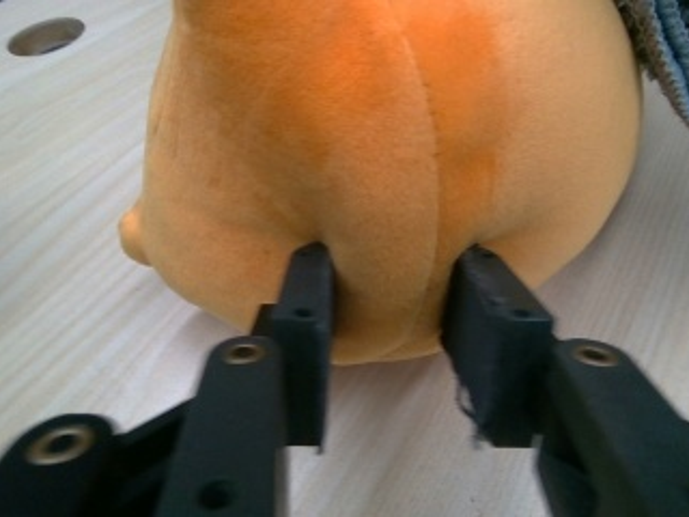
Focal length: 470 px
shallower of point (463, 418) and point (261, 141)	Point (261, 141).
depth of point (149, 380)	15.4 cm.
point (558, 412) depth value	6.7 cm.
point (171, 300) z-depth	17.2 cm.
point (384, 444) distance to camera	13.6 cm.
point (26, 154) observed depth	23.2 cm.
Distance (point (171, 300), point (558, 412))	14.2 cm.
